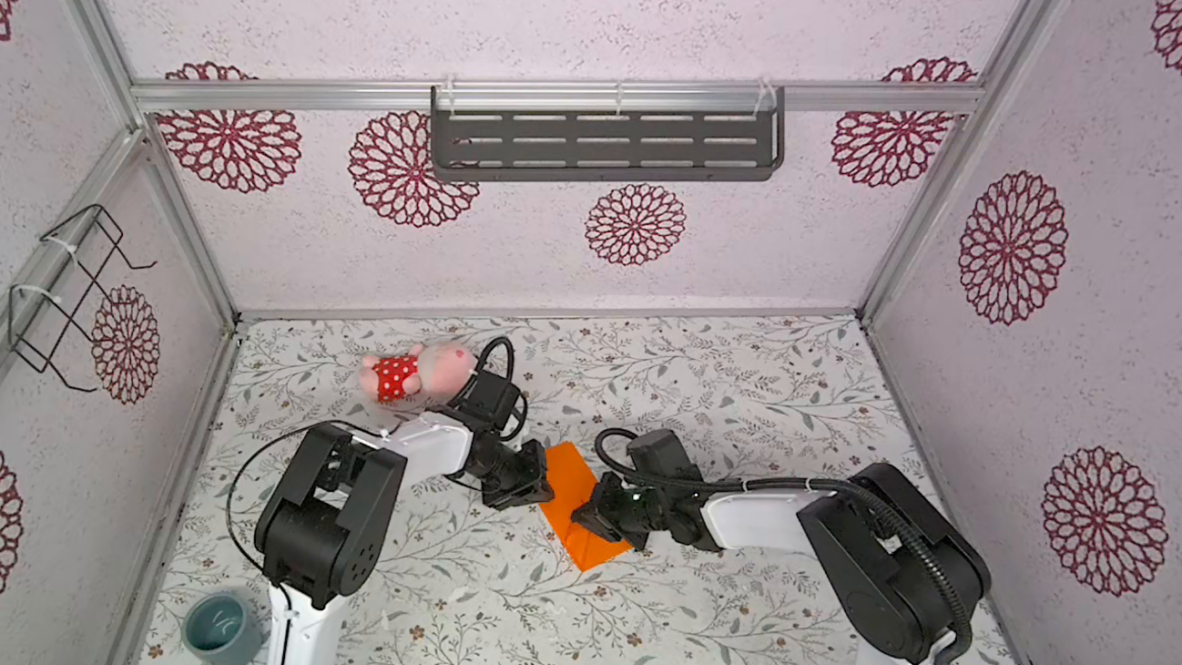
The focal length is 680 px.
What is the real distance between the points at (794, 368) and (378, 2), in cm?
85.4
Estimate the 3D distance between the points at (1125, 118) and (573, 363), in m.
0.767
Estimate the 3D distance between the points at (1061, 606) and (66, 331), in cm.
125.2
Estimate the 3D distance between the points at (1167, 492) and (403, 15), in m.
1.038
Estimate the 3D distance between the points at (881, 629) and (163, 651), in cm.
82.1
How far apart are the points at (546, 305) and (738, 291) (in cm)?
35.6
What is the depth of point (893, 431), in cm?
108.3
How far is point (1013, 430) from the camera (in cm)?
93.4
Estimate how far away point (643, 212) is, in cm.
113.4
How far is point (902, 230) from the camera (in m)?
1.134
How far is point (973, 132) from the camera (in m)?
0.973
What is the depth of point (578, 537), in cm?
94.9
